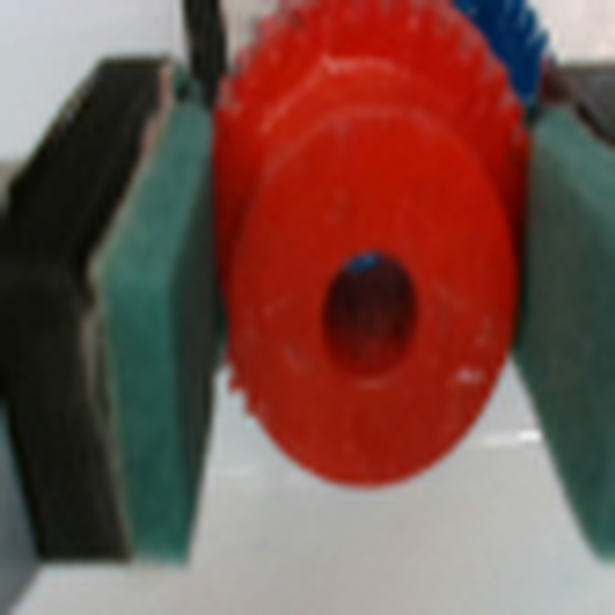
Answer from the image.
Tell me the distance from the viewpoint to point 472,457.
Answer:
343 mm
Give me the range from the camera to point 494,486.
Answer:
352 mm
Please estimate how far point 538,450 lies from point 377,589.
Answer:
153 mm
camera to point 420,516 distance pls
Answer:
356 mm
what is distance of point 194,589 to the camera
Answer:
384 mm
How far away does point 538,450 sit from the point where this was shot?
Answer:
348 mm
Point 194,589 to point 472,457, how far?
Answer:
227 mm
